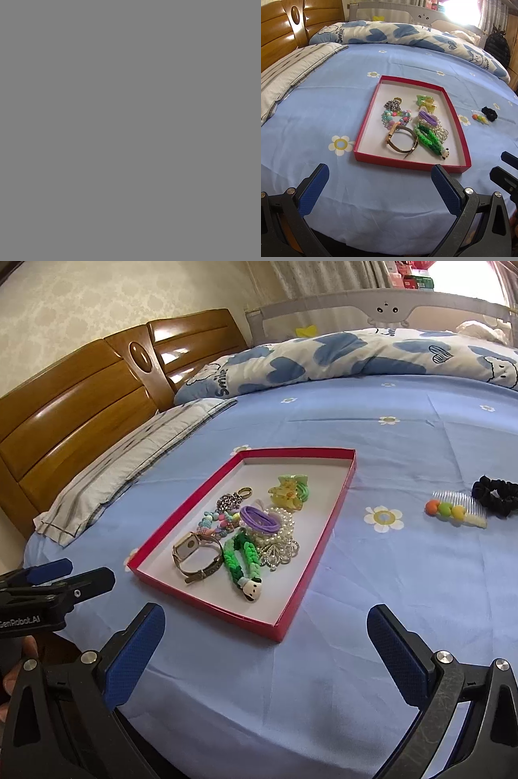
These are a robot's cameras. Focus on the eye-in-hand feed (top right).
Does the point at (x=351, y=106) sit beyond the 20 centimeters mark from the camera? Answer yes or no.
Yes.
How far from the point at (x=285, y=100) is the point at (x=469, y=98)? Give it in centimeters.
67.8 centimeters.
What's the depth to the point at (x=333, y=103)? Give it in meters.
0.295 meters.
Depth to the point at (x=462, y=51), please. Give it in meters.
0.729 meters.
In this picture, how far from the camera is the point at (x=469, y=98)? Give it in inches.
15.9 inches.
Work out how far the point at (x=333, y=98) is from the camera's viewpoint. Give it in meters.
0.307 meters.
